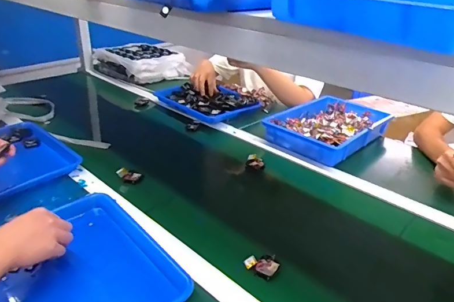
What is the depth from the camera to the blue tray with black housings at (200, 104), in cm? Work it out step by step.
Edges: (153, 94), (260, 106)
Real size across the view ≈ 37.7 cm
Size in pixels = √((260 − 153)² + (106 − 94)²) = 108 px
Focal length ≈ 370 px
Distance = focal length × real size ÷ size in pixels = 370 × 37.7 ÷ 108 = 129.2 cm
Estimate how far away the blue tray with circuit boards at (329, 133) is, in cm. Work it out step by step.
Edges: (262, 123), (392, 116)
Real size across the view ≈ 38.1 cm
Size in pixels = √((392 − 262)² + (123 − 116)²) = 130 px
Distance = focal length × real size ÷ size in pixels = 370 × 38.1 ÷ 130 = 108.4 cm
